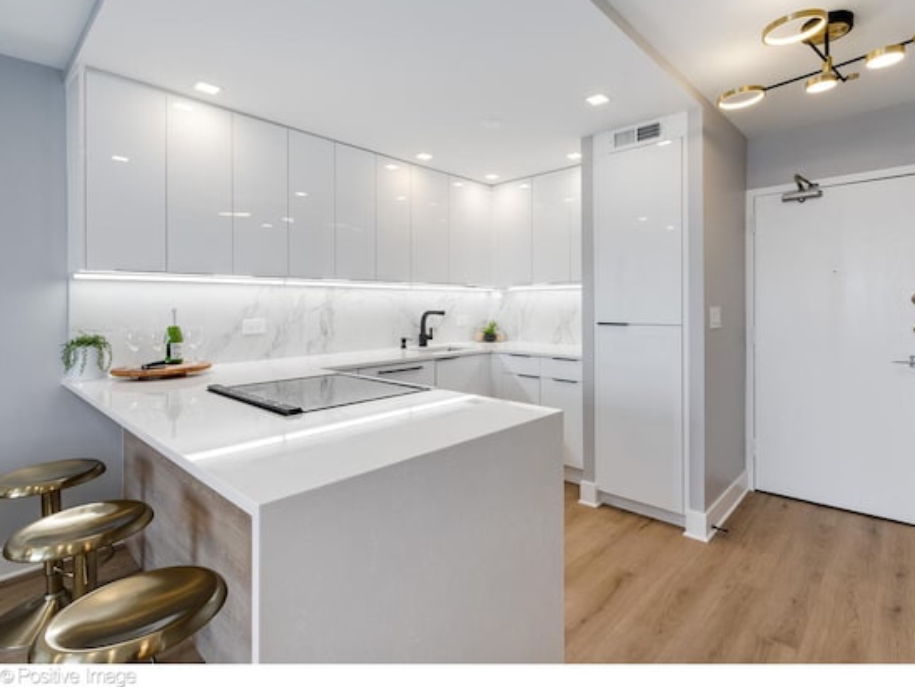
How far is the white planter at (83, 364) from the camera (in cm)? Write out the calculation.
Endpoints: (65, 372), (105, 372)
Real span ≈ 19.8 cm
Span in pixels = 105 − 65 = 40 px
Focal length ≈ 490 px
Depth = focal length × real span / span in pixels = 490 × 19.8 / 40 = 242.6 cm
